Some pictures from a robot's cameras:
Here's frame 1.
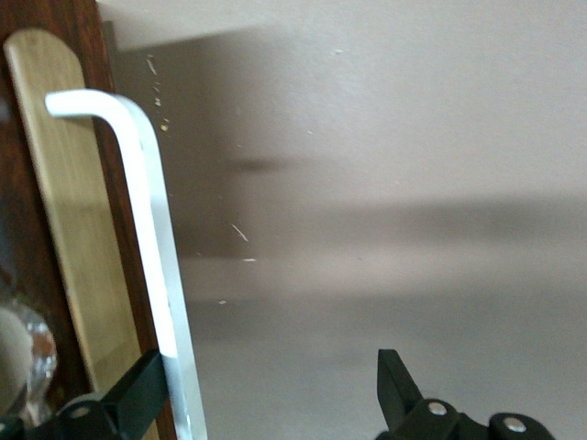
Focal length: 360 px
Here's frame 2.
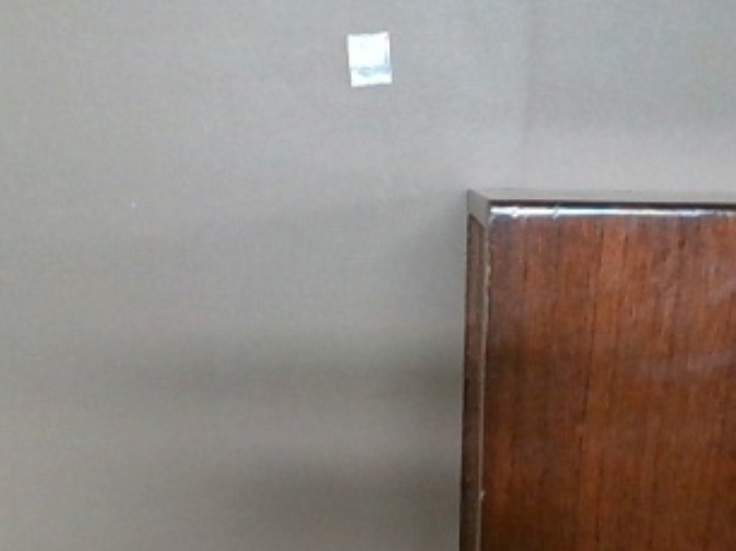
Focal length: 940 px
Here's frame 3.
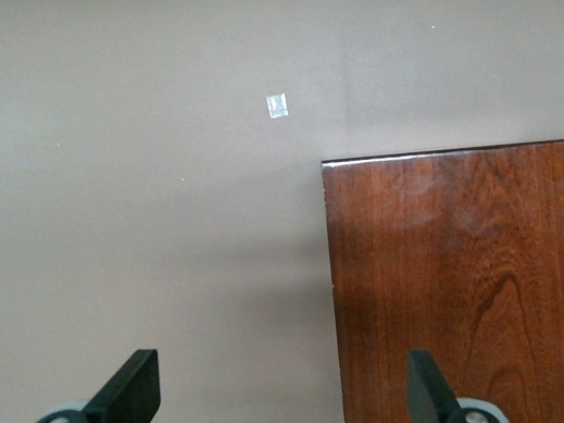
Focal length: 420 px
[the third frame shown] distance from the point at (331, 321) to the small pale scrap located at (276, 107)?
0.311 m.
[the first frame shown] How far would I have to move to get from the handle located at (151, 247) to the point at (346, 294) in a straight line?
0.184 m.
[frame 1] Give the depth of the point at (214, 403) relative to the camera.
0.335 m.
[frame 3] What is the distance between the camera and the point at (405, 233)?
0.368 m.
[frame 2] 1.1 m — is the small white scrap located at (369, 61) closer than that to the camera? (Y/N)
Y.
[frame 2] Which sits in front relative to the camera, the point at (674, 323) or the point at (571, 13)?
The point at (674, 323).
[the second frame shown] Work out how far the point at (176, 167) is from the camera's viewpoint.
0.568 m.
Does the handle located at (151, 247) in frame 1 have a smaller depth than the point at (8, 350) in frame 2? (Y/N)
Y.
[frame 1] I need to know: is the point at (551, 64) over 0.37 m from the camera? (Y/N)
N.
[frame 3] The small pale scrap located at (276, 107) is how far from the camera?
0.574 m.
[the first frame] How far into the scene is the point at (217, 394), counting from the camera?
0.332 m.
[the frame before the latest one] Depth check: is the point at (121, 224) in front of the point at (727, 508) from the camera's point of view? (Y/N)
N.
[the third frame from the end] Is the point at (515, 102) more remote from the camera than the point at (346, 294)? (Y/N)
N.
